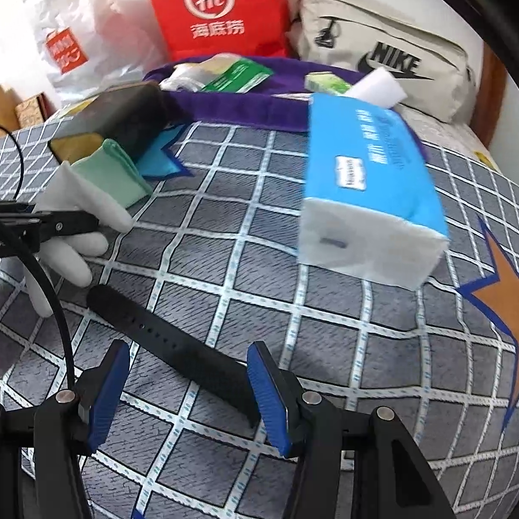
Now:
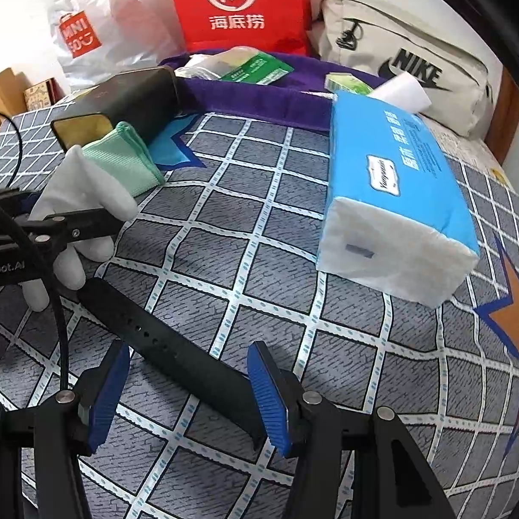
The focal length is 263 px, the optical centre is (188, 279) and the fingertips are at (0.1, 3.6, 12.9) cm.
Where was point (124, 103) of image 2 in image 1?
[114, 120]
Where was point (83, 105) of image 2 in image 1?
[77, 124]
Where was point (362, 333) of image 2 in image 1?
[344, 317]
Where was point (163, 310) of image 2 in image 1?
[162, 309]
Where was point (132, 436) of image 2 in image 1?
[141, 422]
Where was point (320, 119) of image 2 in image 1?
[299, 121]
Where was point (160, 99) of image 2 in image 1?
[148, 114]
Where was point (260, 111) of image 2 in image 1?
[243, 117]
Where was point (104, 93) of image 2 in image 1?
[95, 113]
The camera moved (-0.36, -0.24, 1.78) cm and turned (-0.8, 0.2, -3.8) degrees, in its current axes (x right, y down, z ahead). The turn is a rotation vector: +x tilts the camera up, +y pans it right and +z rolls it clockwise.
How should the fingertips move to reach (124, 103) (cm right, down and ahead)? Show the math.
Same point in image 1: (114, 120)
Lens distortion: too large to triangulate
Estimated depth ≈ 18.0 cm
Right of the camera ≈ -5.4 cm
Down from the camera ≈ -14.8 cm
Offset = (right, down, depth) − fingertips = (-5.4, -14.8, 18.0) − (0.1, 3.6, 12.9) = (-5.5, -18.4, 5.1) cm
Between the fingers? no
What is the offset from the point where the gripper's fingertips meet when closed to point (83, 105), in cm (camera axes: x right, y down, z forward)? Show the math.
Same point in image 1: (77, 124)
Lens distortion: too large to triangulate
Estimated depth ≈ 18.5 cm
Right of the camera ≈ -9.4 cm
Down from the camera ≈ -15.7 cm
Offset = (right, down, depth) − fingertips = (-9.4, -15.7, 18.5) − (0.1, 3.6, 12.9) = (-9.5, -19.3, 5.6) cm
Between the fingers? no
